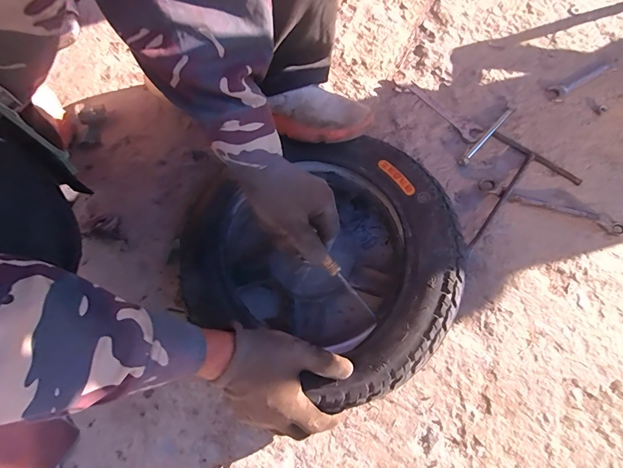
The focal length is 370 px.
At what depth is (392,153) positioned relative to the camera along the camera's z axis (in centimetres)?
50.6

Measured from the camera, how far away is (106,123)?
24.64 inches

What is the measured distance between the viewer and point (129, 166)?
0.617 metres

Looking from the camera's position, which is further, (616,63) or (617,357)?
(616,63)

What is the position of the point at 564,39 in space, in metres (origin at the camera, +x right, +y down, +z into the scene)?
(0.463, -0.355, 0.633)

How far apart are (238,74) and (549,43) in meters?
0.611

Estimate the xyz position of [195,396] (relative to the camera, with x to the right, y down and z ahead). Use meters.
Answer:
(-0.148, 0.212, 0.496)

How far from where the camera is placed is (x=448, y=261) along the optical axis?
415mm

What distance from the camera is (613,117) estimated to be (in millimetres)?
586

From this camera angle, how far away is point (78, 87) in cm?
65.3

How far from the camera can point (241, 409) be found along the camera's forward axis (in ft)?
1.372

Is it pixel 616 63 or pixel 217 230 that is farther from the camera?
pixel 616 63

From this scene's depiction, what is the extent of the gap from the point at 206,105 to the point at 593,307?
56.4 cm

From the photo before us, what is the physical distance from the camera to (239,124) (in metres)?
0.360

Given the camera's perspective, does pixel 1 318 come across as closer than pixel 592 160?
Yes

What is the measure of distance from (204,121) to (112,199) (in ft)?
1.025

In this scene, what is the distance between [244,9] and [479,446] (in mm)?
555

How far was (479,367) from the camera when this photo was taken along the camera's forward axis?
479mm

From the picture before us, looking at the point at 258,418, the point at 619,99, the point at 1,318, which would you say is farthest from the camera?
the point at 619,99

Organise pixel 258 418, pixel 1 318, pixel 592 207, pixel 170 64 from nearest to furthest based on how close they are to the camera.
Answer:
pixel 1 318
pixel 170 64
pixel 258 418
pixel 592 207

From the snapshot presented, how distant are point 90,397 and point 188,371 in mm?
83

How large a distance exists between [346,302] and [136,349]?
10.55 inches

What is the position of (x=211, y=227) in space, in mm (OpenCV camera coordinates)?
(-136, -9, 529)
